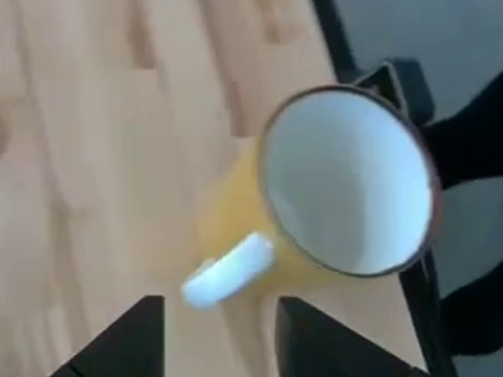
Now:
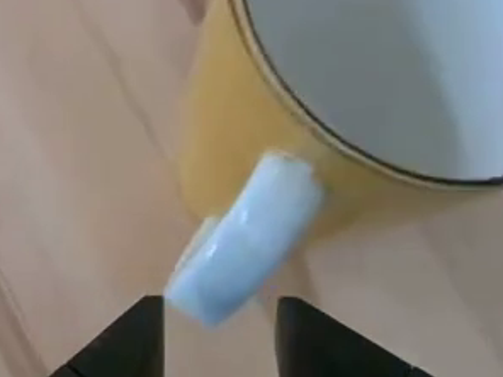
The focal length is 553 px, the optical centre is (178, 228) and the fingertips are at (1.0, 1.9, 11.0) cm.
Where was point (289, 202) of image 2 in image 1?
[255, 263]
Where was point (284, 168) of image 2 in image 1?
[259, 243]
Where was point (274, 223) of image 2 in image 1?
[245, 272]
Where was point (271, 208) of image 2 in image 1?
[245, 263]
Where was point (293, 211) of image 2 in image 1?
[256, 268]
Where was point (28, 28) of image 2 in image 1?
[131, 112]
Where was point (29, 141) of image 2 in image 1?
[114, 181]
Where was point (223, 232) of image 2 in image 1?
[216, 269]
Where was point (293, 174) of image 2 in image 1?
[262, 248]
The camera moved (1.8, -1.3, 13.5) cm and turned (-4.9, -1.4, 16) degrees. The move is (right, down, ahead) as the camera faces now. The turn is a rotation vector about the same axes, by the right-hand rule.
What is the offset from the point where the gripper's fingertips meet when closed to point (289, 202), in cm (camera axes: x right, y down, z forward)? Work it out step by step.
In image 1: (255, 263)
Lens distortion: small, but the shift is too small to rely on once the turn is undone
Estimated depth ≈ 13.8 cm
Right of the camera = (x − centre x) × depth ÷ focal length = (289 − 178) × 13.8 ÷ 553 = 2.8 cm
Down from the camera = (y − centre y) × depth ÷ focal length = (202 − 228) × 13.8 ÷ 553 = -0.6 cm
Offset = (right, down, depth) − fingertips = (2.8, -0.6, 13.8) − (1.0, 1.9, 11.0) = (1.8, -2.5, 2.8) cm
Between the fingers? no
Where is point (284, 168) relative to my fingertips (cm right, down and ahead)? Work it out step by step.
In image 1: (259, 243)
Lens distortion: small, but the shift is too small to rely on once the turn is undone
Estimated depth ≈ 13.9 cm
Right of the camera = (x − centre x) × depth ÷ focal length = (284 − 178) × 13.9 ÷ 553 = 2.7 cm
Down from the camera = (y − centre y) × depth ÷ focal length = (168 − 228) × 13.9 ÷ 553 = -1.5 cm
Offset = (right, down, depth) − fingertips = (2.7, -1.5, 13.9) − (1.0, 1.9, 11.0) = (1.7, -3.4, 2.9) cm
Between the fingers? no
